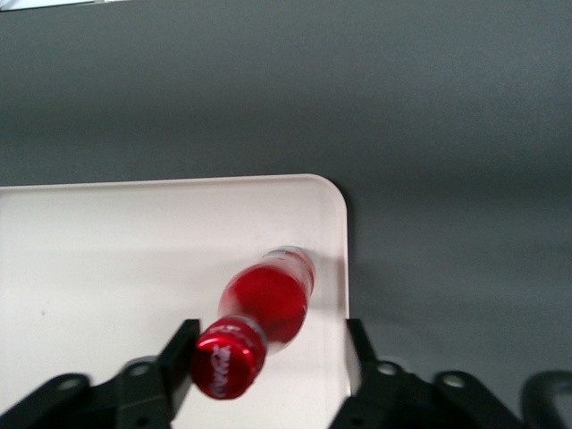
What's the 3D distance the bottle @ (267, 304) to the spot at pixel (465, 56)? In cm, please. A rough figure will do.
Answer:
Straight line: 27 centimetres.
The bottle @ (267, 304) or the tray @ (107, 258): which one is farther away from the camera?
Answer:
Looks like the tray.
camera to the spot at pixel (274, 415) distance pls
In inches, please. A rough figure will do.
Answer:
Depth: 12 inches.
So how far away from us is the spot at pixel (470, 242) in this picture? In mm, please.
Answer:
That's 292 millimetres.
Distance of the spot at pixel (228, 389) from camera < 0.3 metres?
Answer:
yes
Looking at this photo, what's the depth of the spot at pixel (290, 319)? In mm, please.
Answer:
The camera is 185 millimetres from the spot at pixel (290, 319).
